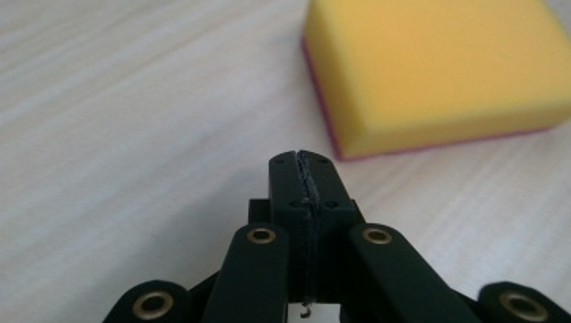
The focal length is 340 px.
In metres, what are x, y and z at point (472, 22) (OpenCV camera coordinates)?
(0.078, -0.058, 0.147)

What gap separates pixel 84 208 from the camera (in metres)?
0.12

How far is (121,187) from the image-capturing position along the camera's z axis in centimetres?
12.9

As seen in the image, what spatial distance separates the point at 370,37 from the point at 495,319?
109 millimetres

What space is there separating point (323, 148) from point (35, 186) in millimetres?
115

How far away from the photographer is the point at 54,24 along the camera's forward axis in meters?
0.15

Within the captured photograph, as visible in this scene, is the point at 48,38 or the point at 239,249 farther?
the point at 48,38

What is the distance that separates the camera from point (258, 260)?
6.4 cm

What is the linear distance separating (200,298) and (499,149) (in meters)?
0.15

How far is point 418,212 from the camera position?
0.14 m

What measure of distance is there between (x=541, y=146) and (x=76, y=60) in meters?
0.22

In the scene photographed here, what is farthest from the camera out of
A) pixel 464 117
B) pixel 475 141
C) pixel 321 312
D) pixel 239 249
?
pixel 475 141

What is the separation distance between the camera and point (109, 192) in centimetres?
12.8

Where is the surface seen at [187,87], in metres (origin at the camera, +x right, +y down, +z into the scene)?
(-0.044, -0.033, 0.150)

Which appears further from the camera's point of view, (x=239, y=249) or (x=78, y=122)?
(x=78, y=122)

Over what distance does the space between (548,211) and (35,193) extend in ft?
0.69

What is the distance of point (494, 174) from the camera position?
157 mm

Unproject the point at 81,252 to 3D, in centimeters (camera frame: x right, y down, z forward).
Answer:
(-7.3, 3.2, 11.9)

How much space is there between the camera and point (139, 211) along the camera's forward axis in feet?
0.42

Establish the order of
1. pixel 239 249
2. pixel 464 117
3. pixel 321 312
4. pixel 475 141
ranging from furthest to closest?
pixel 475 141 → pixel 464 117 → pixel 321 312 → pixel 239 249

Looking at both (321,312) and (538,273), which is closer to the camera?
(321,312)

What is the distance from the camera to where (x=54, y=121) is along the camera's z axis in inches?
5.33

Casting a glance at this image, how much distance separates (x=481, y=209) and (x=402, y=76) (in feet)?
0.22
